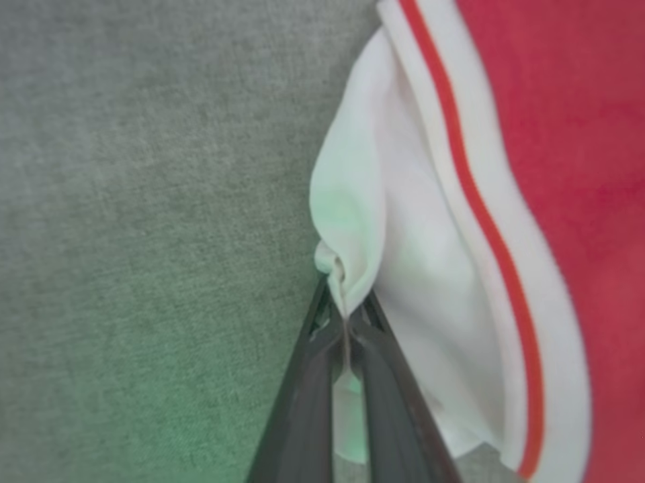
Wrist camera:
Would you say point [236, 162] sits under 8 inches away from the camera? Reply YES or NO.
YES
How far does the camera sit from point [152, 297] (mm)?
99 millimetres
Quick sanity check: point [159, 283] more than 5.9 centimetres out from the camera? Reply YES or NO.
YES
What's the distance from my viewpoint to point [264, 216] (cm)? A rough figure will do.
10 centimetres
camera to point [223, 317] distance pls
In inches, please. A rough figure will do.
4 inches
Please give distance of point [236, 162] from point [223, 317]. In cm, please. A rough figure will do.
5 centimetres
